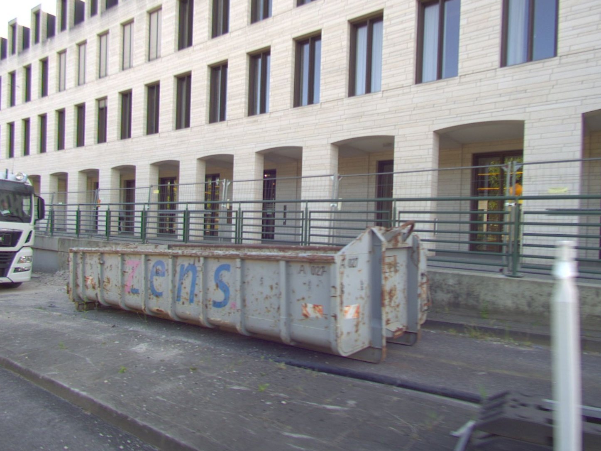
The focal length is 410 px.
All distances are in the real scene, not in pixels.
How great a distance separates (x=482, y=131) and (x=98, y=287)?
11.5 meters

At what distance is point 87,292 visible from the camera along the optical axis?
7.84 meters

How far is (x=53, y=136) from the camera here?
1048 inches

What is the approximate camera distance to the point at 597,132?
12416mm

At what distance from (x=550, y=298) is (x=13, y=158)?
34.7 m

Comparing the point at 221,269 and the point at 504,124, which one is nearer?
the point at 221,269

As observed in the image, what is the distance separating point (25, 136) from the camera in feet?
96.6

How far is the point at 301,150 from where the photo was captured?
54.7 feet

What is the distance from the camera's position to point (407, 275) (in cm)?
539

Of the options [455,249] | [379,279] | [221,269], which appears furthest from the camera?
[455,249]

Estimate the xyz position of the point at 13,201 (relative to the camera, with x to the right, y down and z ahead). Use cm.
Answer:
(-933, -76, 1315)

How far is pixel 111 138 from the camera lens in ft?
75.2

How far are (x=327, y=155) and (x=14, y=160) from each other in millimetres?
26734

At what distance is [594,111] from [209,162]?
14950mm

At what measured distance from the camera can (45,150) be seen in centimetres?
2772

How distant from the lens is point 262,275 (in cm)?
492

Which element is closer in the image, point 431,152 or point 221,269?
point 221,269

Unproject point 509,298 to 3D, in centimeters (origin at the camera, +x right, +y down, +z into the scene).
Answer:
(315, 108, 635)

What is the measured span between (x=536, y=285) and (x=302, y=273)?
12.4ft

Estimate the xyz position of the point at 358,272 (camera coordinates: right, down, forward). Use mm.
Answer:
(626, 496, 4506)

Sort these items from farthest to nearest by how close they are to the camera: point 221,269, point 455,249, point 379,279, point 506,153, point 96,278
1. point 506,153
2. point 96,278
3. point 455,249
4. point 221,269
5. point 379,279

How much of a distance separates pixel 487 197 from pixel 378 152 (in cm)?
1007

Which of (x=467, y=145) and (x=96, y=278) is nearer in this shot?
(x=96, y=278)
